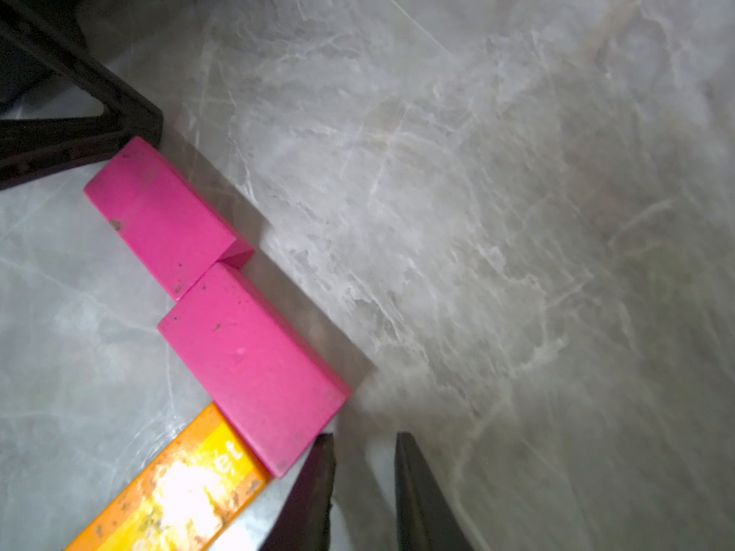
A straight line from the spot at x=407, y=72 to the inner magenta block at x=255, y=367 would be 0.123 m long.
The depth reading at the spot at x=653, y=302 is 0.103 m.
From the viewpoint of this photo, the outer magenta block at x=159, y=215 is 0.108 m away.
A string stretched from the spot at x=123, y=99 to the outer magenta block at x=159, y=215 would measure 0.042 m.
